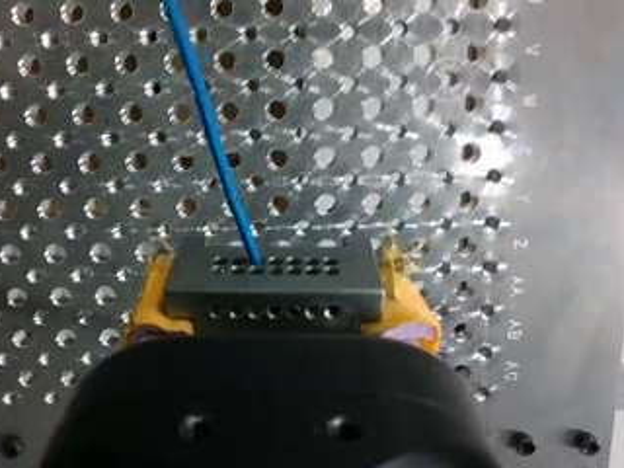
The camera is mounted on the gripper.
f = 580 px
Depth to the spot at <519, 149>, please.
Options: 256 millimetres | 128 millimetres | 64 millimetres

256 millimetres

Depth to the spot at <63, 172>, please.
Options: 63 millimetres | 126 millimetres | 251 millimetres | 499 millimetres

251 millimetres

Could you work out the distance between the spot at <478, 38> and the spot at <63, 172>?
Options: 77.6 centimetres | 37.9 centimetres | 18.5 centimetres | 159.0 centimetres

18.5 centimetres

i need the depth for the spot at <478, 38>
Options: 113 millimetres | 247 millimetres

247 millimetres

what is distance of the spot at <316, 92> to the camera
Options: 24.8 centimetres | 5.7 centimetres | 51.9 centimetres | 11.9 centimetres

24.8 centimetres

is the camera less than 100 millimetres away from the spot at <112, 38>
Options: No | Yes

No

